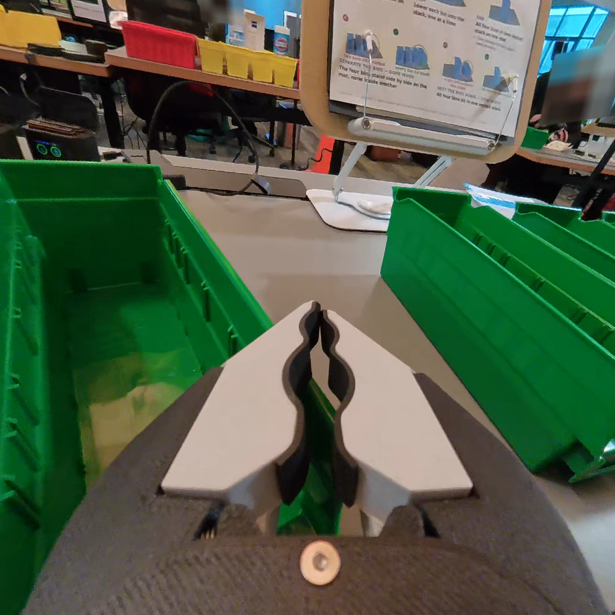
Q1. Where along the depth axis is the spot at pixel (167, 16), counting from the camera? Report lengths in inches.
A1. 84.3in

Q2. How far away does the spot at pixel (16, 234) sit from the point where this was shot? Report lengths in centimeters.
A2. 22.7cm

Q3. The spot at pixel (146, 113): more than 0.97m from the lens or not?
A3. yes

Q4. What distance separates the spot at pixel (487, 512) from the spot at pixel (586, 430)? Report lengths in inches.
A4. 6.9in

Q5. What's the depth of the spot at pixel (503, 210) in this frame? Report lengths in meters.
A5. 0.745m

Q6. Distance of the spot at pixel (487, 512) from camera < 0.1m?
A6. yes

